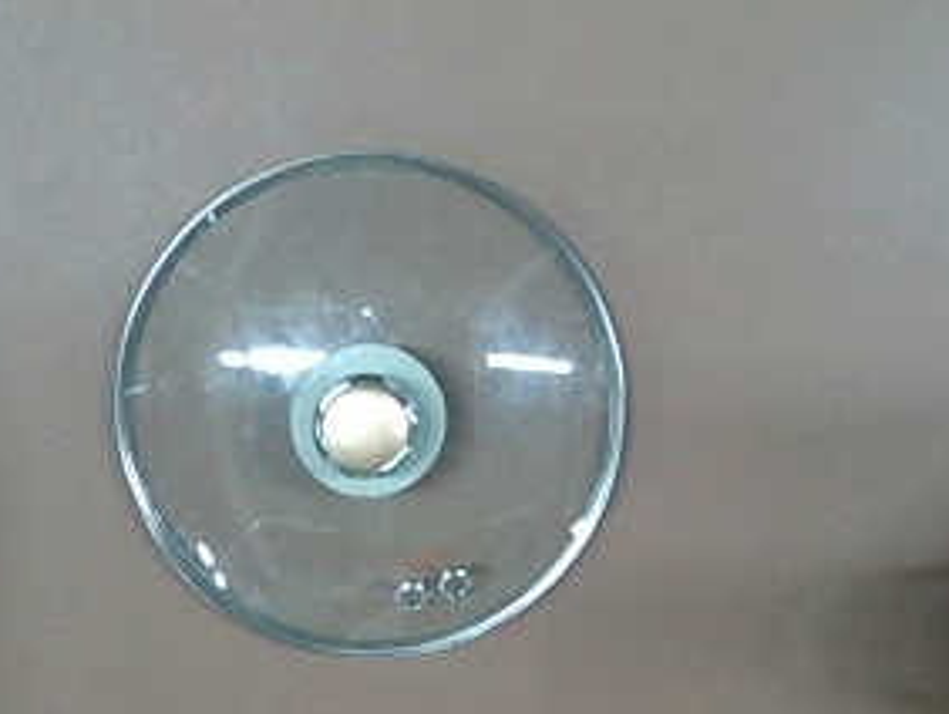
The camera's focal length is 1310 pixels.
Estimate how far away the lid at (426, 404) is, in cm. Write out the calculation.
True size ~ 24.0 cm
Edges: (119, 404), (624, 404)
Size in the image = 624 - 119 = 505 px
Distance = focal length * true size / size in the image = 1310 * 24.0 / 505 = 62.3 cm
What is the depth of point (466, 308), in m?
0.615
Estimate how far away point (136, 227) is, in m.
0.609
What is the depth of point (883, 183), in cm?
60.6
